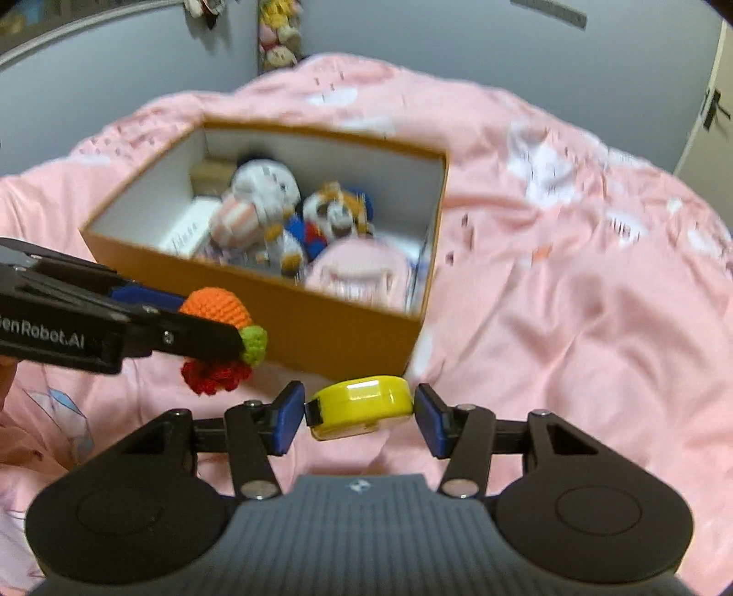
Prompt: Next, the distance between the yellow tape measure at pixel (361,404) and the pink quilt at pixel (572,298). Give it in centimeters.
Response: ~19.1 centimetres.

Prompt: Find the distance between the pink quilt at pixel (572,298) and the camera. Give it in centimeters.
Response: ~22.5 centimetres.

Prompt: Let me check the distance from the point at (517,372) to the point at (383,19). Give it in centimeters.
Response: ~207.6 centimetres.

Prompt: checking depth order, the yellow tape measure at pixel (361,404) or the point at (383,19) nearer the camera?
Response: The yellow tape measure at pixel (361,404).

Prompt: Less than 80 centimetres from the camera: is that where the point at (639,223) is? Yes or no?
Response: Yes.

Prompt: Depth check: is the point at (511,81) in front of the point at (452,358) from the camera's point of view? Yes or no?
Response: No.

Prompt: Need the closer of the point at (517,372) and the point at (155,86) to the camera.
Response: The point at (517,372).

